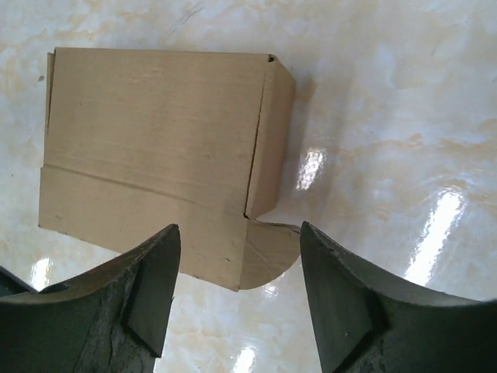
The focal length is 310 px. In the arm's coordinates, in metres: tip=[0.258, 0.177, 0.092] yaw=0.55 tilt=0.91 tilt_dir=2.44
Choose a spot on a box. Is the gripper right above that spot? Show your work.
Box: pixel (161, 139)
Going straight down, the gripper lands at: (264, 221)
Offset right in the picture ≈ -0.067 m
Offset up in the picture ≈ 0.050 m
Picture right, in the arm's axes = (cos(yaw), sin(yaw)) = (cos(0.55), sin(0.55)) = (0.853, 0.523)
Picture up, in the arm's axes = (-sin(yaw), cos(yaw)) = (-0.523, 0.853)
Move = offset right * picture right + offset up * picture up = -0.067 * (0.853, 0.523) + 0.050 * (-0.523, 0.853) = (-0.083, 0.008) m
Goal = tip + move = (0.258, 0.177) + (-0.083, 0.008) = (0.175, 0.185) m
Length of the move = sqrt((-0.083)^2 + 0.008^2) = 0.083 m
Lined up (within 0.02 m)? 0.083 >= 0.02, so no
